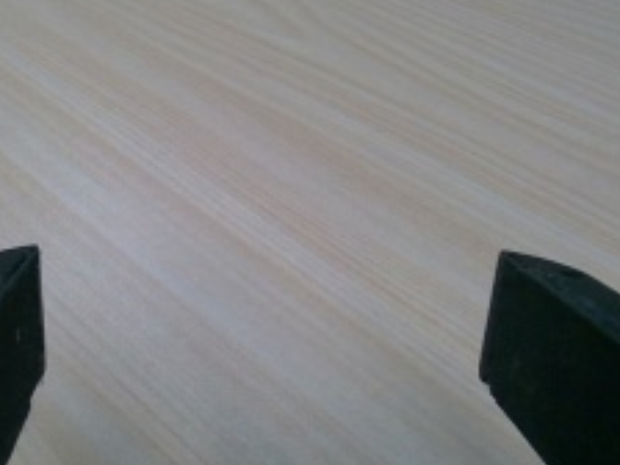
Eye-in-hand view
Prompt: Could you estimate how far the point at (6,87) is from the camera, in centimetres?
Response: 19.7 centimetres

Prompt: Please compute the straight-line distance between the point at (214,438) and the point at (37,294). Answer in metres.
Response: 0.061 metres

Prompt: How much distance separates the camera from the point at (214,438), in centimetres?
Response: 13.1 centimetres

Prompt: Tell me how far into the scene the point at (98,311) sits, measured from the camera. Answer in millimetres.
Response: 146 millimetres

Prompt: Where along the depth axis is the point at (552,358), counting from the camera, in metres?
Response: 0.089 metres

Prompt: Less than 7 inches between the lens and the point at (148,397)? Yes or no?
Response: yes

